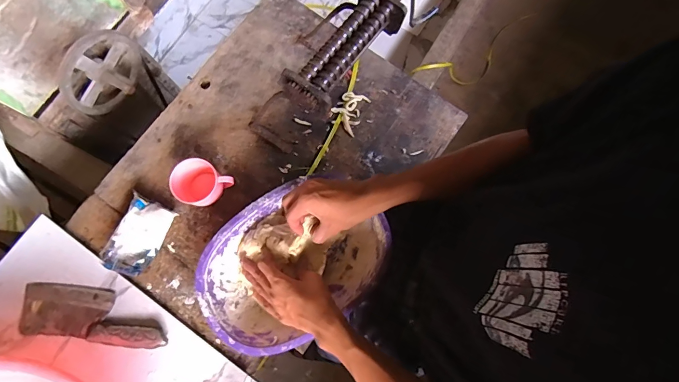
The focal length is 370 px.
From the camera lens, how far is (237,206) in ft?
2.15

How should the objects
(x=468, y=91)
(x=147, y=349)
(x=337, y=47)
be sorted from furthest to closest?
(x=468, y=91) > (x=147, y=349) > (x=337, y=47)

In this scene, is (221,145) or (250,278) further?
(221,145)

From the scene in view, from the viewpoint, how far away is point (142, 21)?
94.6 centimetres

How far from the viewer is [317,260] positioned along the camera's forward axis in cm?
60.8

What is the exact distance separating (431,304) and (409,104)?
1.380 ft

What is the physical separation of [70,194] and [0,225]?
17.0 centimetres

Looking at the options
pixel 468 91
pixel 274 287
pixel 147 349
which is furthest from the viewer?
pixel 468 91

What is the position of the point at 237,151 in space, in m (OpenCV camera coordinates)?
(-0.190, -0.073, 0.684)

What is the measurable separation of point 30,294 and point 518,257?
74.1 centimetres

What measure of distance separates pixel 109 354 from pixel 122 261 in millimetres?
148

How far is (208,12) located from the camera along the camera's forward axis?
1685 mm

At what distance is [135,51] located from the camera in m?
0.92

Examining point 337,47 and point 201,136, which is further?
point 201,136

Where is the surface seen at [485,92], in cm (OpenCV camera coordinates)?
(66.4, -44.5, 166.9)

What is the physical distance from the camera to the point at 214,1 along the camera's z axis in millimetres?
1706

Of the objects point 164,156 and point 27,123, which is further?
point 27,123

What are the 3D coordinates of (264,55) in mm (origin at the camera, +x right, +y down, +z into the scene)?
(-147, -268, 725)

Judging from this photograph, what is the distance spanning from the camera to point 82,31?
854mm

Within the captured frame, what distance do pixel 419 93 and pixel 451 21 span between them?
3.228ft

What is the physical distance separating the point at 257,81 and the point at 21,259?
506 millimetres

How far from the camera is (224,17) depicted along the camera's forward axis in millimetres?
1718

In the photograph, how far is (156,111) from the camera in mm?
1101
